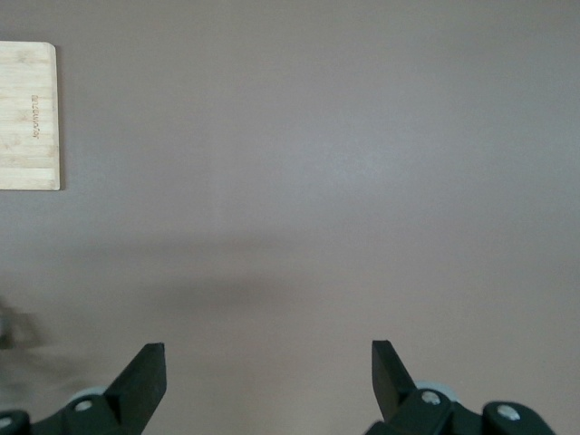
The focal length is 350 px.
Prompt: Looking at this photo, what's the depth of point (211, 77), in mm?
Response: Approximately 583 mm

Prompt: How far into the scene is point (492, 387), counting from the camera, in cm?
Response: Approximately 62.5 cm

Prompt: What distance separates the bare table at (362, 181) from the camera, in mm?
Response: Approximately 598 mm

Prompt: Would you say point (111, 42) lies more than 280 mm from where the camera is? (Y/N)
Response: Y

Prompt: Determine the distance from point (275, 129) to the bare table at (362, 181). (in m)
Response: Approximately 0.172 m

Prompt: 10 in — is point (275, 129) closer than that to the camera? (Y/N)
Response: N

